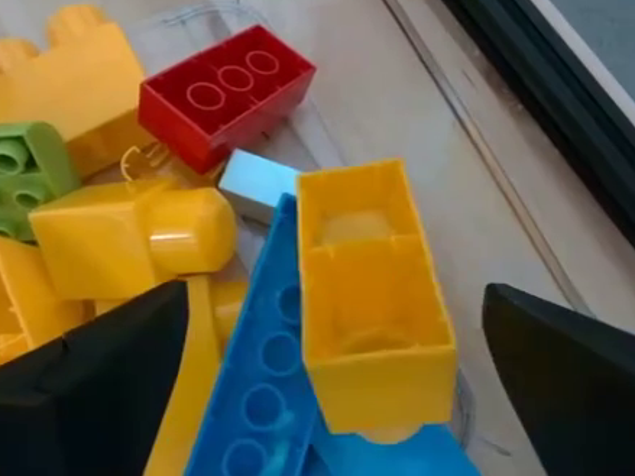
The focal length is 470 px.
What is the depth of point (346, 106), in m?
0.209
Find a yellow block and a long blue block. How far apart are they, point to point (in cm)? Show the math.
Yellow block: at (365, 284), depth ≈ 12.2 cm
Long blue block: at (272, 378), depth ≈ 13.9 cm
Difference across the image ≈ 3.9 cm
Depth difference = 13.9 - 12.2 = 1.7 cm
Straight-line distance = sqrt(difference across the image^2 + depth difference^2) = sqrt(3.9^2 + 1.7^2) = 4.3 cm
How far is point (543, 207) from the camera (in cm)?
20.0
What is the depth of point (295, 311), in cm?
14.4
